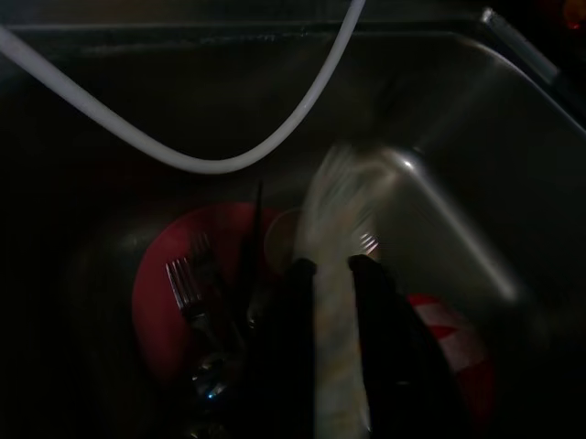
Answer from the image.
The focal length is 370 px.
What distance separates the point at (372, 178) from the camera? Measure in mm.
approx. 484 millimetres
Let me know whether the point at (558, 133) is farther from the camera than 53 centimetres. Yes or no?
no
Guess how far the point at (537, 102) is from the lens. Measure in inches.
approx. 15.2 inches
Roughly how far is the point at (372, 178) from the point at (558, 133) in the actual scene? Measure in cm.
approx. 20.3 centimetres
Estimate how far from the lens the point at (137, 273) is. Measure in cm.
approx. 31.6 centimetres
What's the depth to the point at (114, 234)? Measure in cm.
approx. 31.8 centimetres
